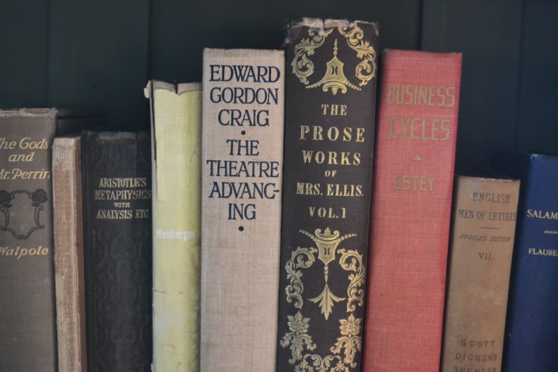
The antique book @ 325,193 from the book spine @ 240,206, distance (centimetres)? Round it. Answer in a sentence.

The book spine @ 240,206 lies at a distance from the antique book @ 325,193 of about 5 cm.

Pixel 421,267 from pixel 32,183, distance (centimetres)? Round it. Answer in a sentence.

Pixel 32,183 lies at a distance from pixel 421,267 of about 23 cm.

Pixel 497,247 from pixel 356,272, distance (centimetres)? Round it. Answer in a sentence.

Pixel 356,272 lies at a distance from pixel 497,247 of about 8 cm.

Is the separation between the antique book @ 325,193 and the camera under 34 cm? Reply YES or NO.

NO

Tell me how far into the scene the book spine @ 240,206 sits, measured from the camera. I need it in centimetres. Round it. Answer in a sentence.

The camera's distance to the book spine @ 240,206 comes out to 47 cm.

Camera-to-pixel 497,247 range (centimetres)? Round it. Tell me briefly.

The camera's distance to pixel 497,247 comes out to 48 cm.

